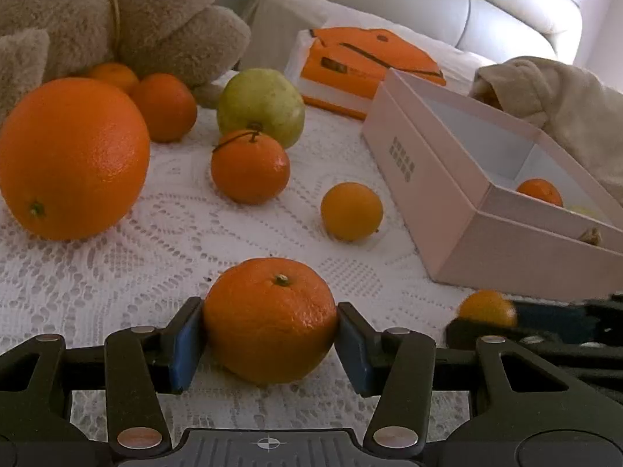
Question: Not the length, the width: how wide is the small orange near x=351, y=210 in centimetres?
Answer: 3.7 centimeters

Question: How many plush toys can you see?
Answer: Just one

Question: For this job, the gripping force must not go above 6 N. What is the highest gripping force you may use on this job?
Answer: 6 N

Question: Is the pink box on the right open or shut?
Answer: The pink box is open.

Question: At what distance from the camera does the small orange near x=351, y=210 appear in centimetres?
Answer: 23.0 centimeters

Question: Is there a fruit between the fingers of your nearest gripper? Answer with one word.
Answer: Yes

